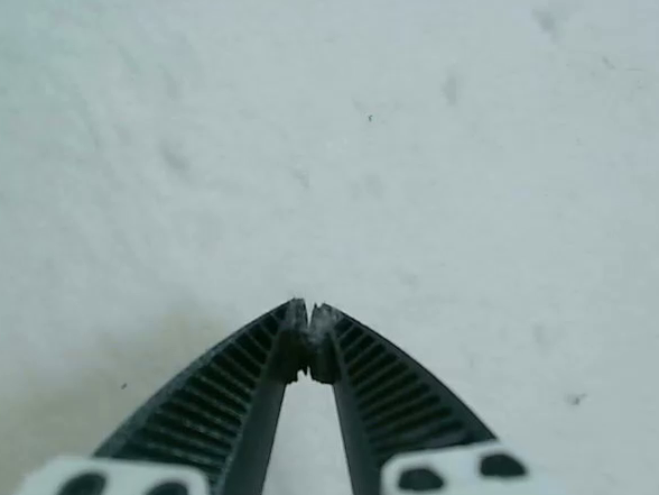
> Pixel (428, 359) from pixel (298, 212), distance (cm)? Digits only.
8.5
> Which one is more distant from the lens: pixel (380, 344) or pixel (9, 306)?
pixel (9, 306)
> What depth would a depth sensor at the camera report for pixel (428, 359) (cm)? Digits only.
22.0
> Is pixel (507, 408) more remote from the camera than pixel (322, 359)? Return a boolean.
True
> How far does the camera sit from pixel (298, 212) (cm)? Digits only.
22.2
